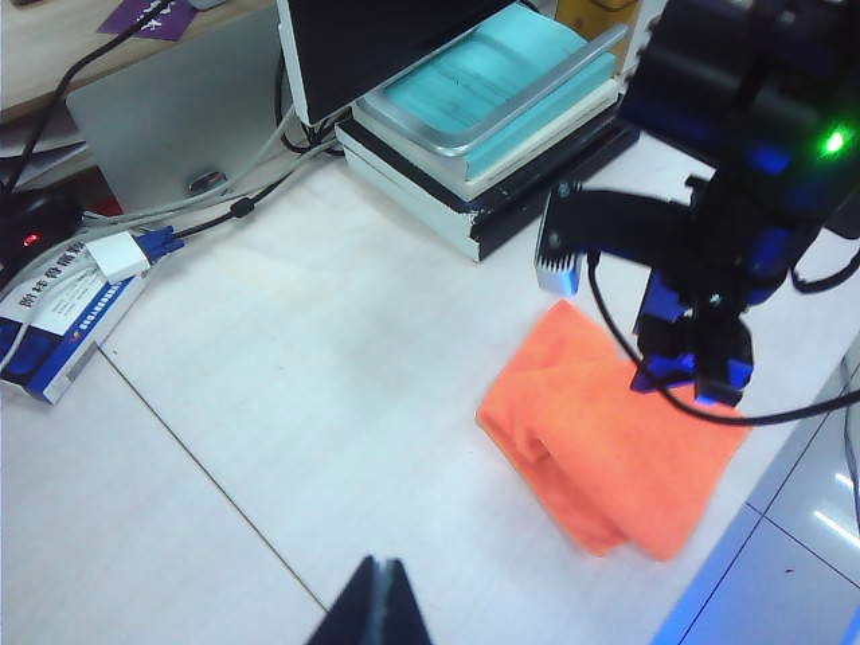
**Is the woven orange fabric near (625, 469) leftwards compared to the claw? True or false?**
False.

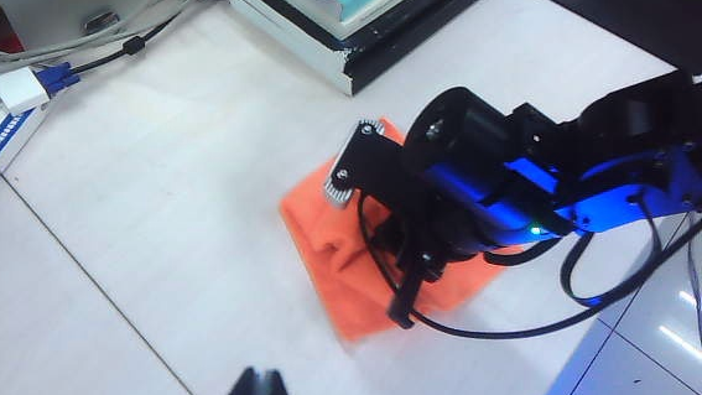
**Is the woven orange fabric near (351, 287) leftwards compared to the claw? True or false?**
False.

